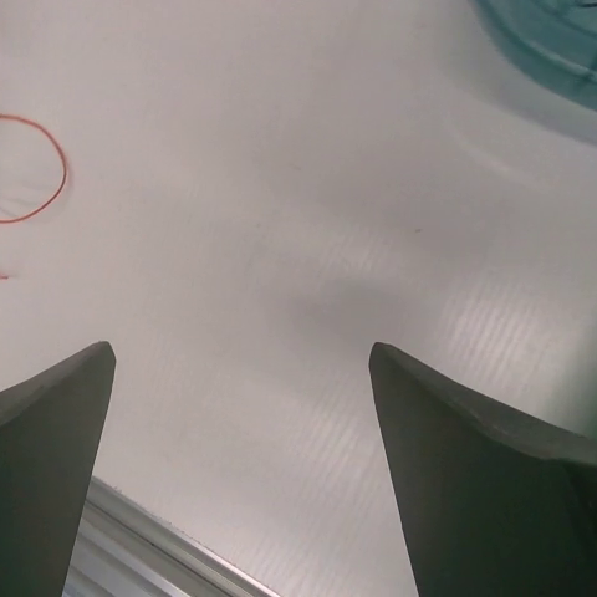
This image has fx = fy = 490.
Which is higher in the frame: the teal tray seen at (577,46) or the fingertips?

the teal tray seen at (577,46)

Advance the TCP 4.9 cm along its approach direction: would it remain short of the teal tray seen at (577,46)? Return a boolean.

true

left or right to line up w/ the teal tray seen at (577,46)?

right

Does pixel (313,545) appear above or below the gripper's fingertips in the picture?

below

